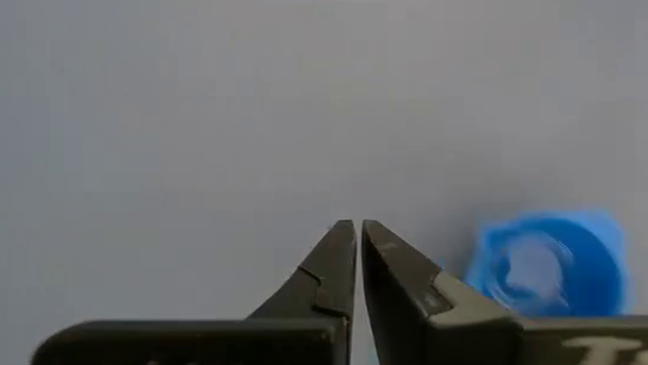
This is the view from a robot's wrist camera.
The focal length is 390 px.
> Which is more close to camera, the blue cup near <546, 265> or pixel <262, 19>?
blue cup near <546, 265>
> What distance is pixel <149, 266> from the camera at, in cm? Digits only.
23.2
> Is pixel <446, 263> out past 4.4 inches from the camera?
Yes.
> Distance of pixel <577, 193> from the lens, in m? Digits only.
0.211
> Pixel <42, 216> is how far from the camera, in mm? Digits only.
243
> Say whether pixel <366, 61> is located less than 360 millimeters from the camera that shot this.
Yes.
